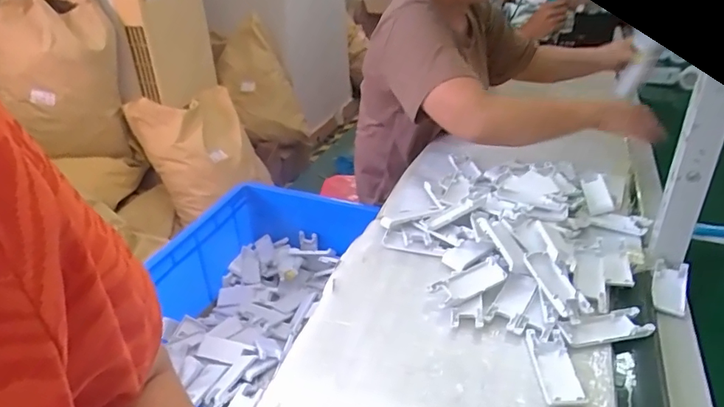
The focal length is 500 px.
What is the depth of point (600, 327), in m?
0.598
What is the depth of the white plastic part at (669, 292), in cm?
66.9
